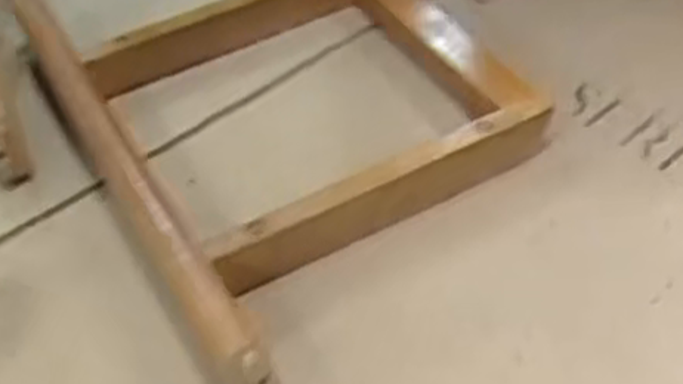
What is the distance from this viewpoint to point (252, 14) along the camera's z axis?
94.4 centimetres

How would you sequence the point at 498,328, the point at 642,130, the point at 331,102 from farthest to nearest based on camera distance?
the point at 331,102 > the point at 642,130 > the point at 498,328

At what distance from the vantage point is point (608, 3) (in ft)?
3.014

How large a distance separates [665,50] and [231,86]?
37.1cm

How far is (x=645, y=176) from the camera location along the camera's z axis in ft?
2.623

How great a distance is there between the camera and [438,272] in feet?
2.412

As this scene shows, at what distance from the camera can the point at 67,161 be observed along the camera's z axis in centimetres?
88.8

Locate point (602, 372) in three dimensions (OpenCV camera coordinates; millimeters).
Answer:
(168, 117, 684)

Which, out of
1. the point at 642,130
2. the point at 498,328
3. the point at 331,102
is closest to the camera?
the point at 498,328

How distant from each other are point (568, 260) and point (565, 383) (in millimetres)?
97

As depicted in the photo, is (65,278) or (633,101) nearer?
(65,278)

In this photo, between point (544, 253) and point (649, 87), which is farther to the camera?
point (649, 87)

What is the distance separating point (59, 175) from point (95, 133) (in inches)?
2.53

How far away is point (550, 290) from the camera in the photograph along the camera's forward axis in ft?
2.383

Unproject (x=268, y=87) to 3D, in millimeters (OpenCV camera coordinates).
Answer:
(-62, -89, 905)

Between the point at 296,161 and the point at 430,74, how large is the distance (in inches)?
5.80

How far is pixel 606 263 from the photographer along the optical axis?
738 millimetres

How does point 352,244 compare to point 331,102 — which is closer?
point 352,244

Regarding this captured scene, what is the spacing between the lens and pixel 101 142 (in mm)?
828

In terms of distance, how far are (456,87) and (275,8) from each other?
0.183 m

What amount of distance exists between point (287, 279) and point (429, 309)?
0.102 meters

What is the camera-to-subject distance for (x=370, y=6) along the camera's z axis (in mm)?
989

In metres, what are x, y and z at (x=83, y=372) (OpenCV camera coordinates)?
(-0.173, 0.121, 0.724)
